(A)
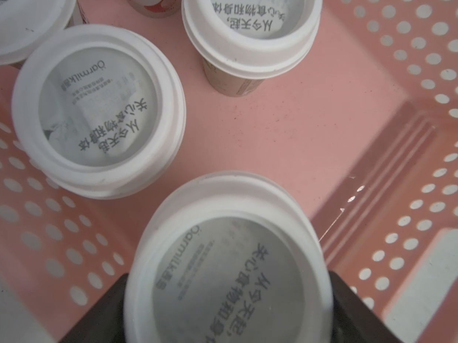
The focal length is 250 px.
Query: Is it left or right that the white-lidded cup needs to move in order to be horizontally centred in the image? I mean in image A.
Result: Right.
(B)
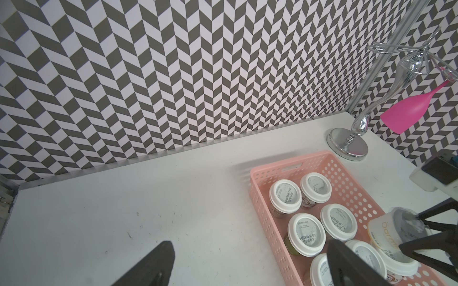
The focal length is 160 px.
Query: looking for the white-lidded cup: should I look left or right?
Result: Right.
